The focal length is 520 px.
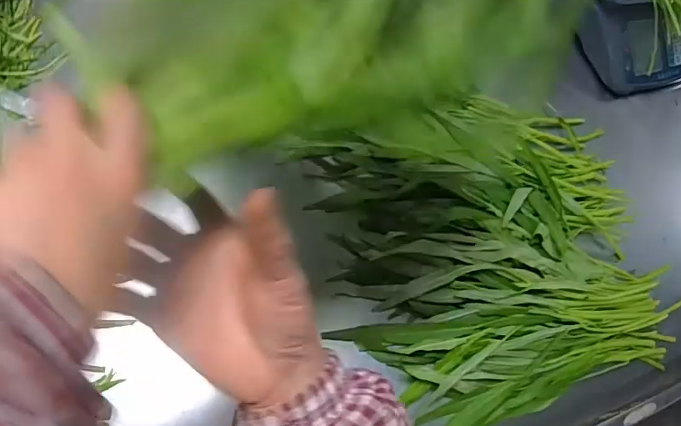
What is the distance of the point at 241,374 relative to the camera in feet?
0.84

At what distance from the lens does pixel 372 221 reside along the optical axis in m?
0.61

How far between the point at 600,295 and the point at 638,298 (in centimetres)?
7.6

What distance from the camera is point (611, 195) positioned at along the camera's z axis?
0.64 metres

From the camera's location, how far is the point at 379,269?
22.97 inches

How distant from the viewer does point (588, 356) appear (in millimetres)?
567

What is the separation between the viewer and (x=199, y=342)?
25.6 cm

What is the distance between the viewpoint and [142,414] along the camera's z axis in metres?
0.50

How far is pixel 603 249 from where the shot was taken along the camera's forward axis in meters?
0.65

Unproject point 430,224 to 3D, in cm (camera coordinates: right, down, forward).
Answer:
(10.1, 1.1, 56.9)

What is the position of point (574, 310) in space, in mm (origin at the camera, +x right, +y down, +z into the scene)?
(289, 99, 564)

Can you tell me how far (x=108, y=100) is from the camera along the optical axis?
7.69 inches

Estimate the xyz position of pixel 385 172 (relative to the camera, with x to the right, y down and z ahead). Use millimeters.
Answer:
(57, -49, 634)
